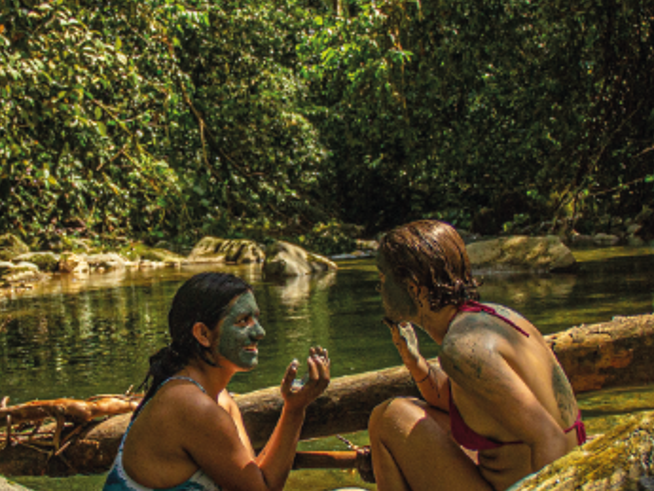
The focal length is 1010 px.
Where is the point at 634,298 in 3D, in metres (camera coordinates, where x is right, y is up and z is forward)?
(3.28, -0.57, 11.10)

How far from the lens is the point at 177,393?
3.53m

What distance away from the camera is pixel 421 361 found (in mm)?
3835

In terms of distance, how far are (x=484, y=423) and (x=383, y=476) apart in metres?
0.62

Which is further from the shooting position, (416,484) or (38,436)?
(38,436)

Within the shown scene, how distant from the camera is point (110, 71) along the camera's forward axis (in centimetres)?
1185

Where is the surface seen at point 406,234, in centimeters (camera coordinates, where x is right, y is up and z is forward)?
(29, 4, 369)

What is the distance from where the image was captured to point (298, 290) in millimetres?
14805

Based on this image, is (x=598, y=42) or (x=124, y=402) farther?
(x=598, y=42)

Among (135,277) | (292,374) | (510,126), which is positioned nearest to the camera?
(292,374)

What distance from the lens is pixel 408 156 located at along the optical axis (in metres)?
22.5

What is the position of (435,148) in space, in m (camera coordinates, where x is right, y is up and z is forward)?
(2.24, 2.03, 21.45)

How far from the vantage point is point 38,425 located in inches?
225

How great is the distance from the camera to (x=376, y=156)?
903 inches

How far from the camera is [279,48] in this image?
2174 centimetres

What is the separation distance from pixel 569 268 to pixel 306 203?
30.3 feet

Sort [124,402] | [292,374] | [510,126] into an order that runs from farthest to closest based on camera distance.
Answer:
[510,126] > [124,402] > [292,374]

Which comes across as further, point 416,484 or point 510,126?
point 510,126

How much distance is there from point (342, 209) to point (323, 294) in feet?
34.8

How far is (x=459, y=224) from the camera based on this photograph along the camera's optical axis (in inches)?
884

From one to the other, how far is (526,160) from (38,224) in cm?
949

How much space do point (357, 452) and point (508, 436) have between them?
1.34m

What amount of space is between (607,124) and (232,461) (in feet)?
35.5
